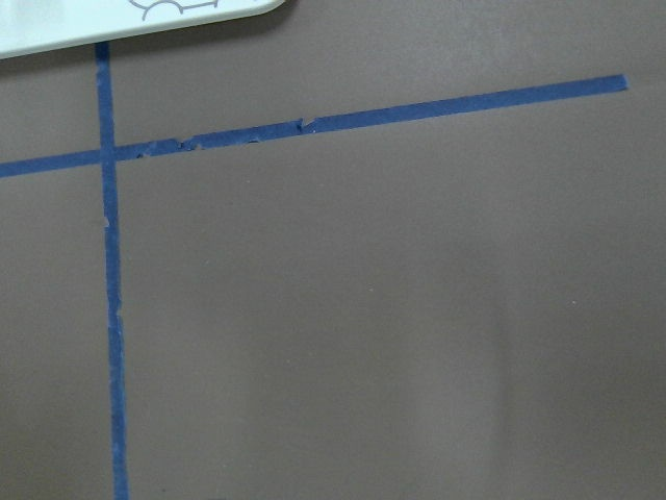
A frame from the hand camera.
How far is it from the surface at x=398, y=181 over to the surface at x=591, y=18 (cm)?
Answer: 15.2 cm.
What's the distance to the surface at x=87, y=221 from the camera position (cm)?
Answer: 31.6 cm.
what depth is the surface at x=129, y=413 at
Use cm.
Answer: 30.2 cm.
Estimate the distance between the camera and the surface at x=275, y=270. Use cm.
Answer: 29.9 cm.
